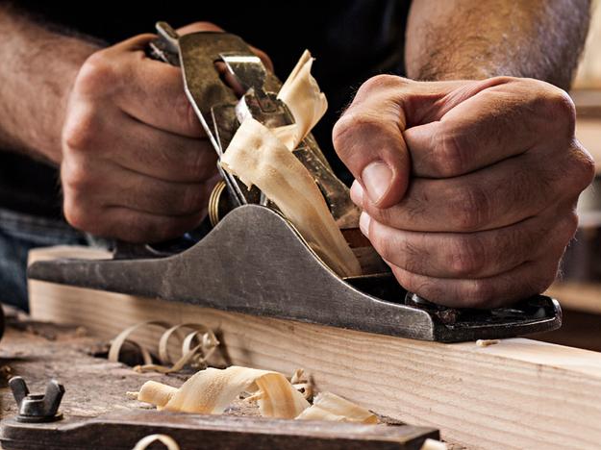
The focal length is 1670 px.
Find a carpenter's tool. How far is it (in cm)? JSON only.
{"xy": [267, 239], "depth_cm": 97.0}
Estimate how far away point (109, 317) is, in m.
1.16
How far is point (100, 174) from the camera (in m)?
1.11
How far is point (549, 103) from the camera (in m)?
0.86
